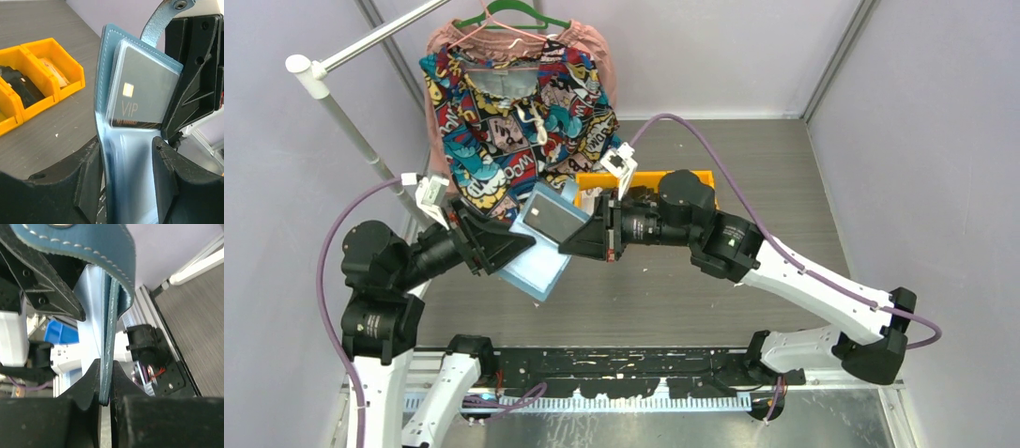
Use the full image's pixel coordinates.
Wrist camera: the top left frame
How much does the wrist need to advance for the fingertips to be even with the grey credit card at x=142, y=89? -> Approximately 33 millimetres.
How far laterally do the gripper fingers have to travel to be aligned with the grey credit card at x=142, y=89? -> It's 12 millimetres to the right.
